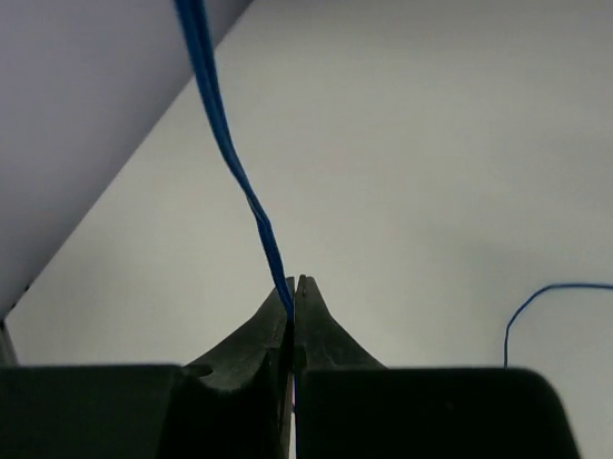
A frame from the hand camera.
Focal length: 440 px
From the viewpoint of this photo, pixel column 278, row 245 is 379 millimetres away.
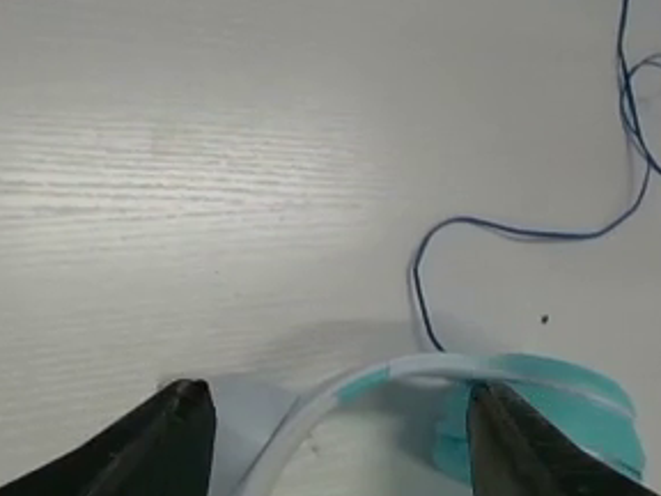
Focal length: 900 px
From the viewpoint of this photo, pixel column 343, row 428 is 365 millimetres away.
